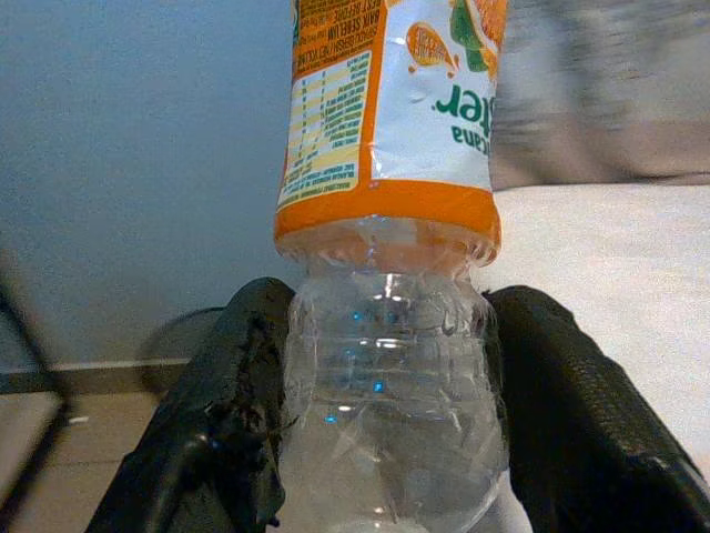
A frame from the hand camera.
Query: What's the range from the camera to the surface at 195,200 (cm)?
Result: 83.1 cm.
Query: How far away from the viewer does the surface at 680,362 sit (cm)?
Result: Somewhere near 35.7 cm.
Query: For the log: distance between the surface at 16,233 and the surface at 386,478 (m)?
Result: Around 1.014 m, point to point.
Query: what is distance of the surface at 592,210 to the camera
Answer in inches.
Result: It's 22.3 in away.
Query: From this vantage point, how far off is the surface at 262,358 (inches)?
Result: Looks like 3.0 in.
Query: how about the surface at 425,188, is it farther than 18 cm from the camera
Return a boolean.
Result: False
